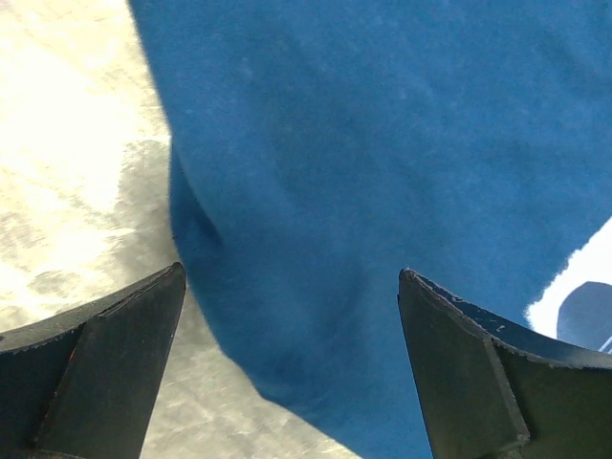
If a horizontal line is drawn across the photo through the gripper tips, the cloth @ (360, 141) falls above it.
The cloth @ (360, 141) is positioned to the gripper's right.
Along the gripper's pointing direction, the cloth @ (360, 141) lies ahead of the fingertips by 6.0 cm.
